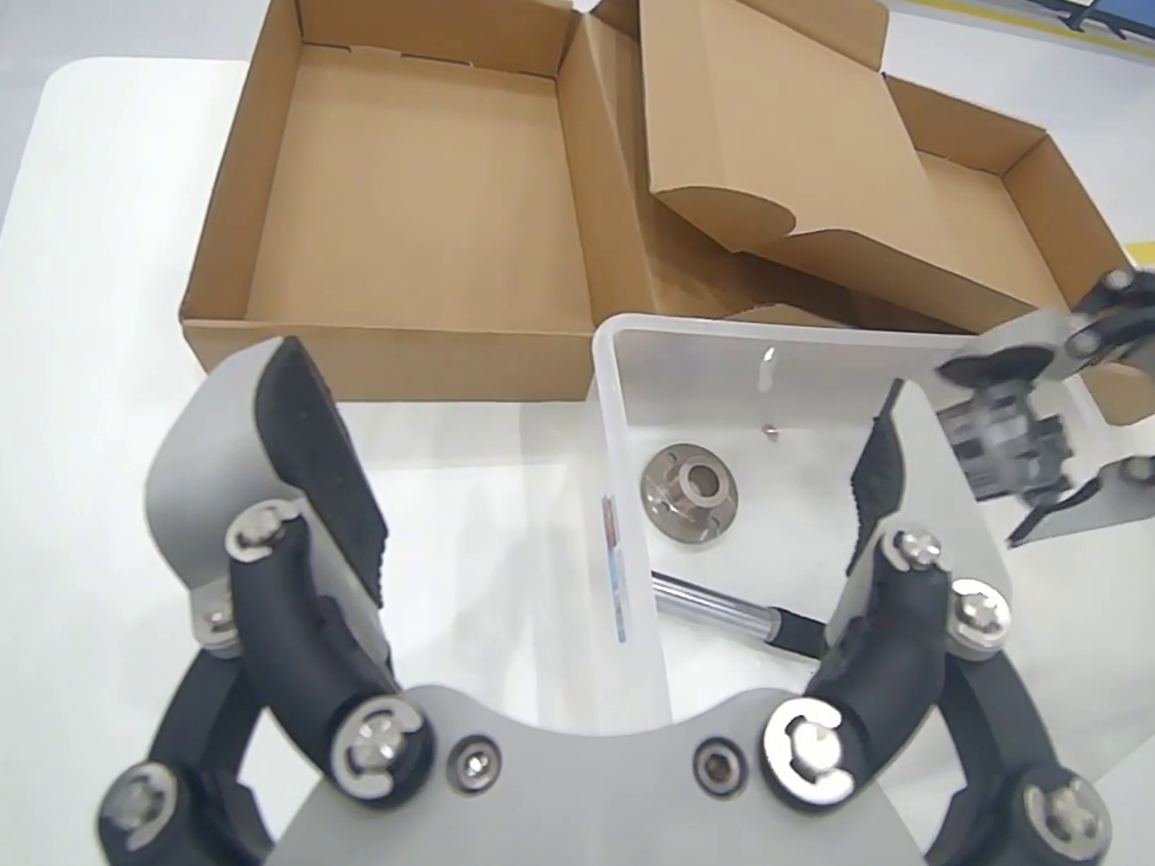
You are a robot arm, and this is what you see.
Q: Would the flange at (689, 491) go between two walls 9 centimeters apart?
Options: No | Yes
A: Yes
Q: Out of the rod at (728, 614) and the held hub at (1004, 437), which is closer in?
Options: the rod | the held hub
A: the held hub
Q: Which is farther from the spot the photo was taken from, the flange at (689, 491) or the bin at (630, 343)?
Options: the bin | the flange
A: the flange
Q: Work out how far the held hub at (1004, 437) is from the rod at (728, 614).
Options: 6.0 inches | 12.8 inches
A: 6.0 inches
